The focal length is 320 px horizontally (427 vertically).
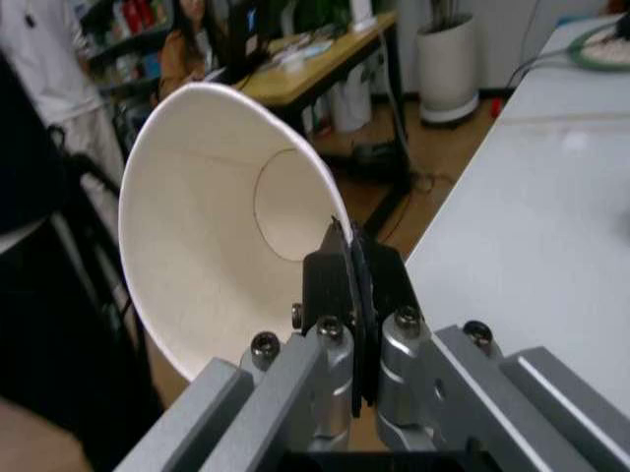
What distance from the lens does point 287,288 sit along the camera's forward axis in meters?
0.216

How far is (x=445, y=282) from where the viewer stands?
0.324 metres

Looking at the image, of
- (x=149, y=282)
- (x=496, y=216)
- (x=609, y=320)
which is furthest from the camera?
(x=496, y=216)

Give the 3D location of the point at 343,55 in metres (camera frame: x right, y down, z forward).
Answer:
(0.121, -0.546, 1.290)

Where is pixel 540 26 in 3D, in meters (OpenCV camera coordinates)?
(1.452, -0.995, 2.013)

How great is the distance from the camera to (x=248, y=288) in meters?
0.216

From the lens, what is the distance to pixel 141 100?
2738mm

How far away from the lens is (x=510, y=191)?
0.384m

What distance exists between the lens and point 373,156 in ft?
6.346

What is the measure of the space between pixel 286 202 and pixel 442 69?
2.241 m

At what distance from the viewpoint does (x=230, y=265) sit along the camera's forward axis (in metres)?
0.216

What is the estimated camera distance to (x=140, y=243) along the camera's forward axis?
18.4 cm

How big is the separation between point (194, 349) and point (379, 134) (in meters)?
2.516

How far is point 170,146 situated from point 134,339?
2.171 feet

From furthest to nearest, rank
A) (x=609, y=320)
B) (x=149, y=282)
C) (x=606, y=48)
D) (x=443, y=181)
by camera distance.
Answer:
1. (x=443, y=181)
2. (x=606, y=48)
3. (x=609, y=320)
4. (x=149, y=282)

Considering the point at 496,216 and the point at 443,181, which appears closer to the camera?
the point at 496,216

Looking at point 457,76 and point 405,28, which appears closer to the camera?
point 457,76

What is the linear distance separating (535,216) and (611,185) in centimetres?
8.4

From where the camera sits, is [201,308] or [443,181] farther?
[443,181]

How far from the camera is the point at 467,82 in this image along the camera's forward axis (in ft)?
7.070

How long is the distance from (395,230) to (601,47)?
1.185 meters

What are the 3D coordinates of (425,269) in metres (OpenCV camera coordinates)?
(0.122, 0.029, 0.343)

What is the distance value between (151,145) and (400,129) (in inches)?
65.82
